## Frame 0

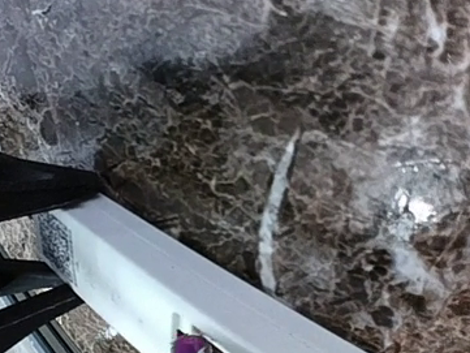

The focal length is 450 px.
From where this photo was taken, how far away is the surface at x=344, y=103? ~0.089 meters
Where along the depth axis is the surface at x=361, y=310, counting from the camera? ~0.099 meters
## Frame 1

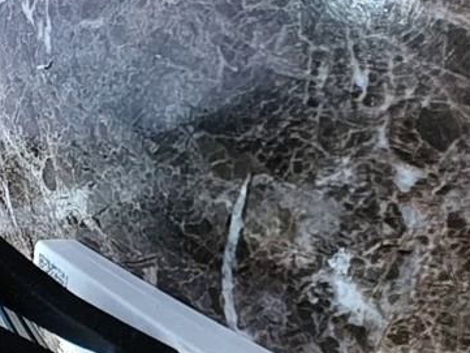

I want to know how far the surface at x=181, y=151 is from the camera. ~0.127 meters
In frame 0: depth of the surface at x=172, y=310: ~0.114 meters
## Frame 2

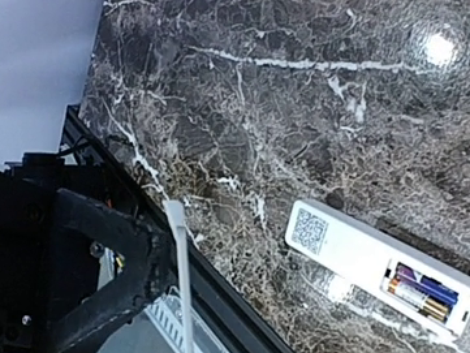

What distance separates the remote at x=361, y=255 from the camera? ~0.280 meters
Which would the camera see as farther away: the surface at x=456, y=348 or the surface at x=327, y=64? the surface at x=327, y=64
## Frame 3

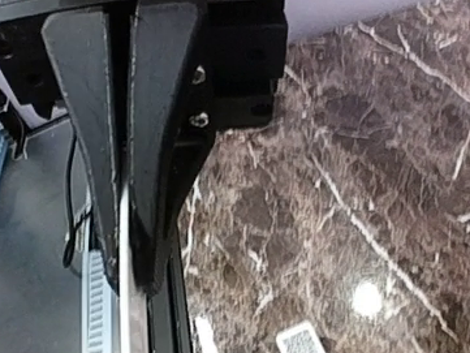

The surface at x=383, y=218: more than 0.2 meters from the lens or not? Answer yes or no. yes
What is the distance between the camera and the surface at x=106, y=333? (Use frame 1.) ~0.108 meters
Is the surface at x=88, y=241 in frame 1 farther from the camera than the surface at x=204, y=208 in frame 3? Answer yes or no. no
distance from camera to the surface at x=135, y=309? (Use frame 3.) ~0.098 meters
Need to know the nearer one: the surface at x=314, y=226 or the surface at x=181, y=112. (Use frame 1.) the surface at x=314, y=226
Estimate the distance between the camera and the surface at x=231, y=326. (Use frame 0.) ~0.104 meters
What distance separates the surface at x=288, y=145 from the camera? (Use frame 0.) ~0.102 meters
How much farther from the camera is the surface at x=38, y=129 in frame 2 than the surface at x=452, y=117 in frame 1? 0.630 meters
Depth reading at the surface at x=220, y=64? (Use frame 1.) ~0.110 meters
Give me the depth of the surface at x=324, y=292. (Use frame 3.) ~0.420 meters
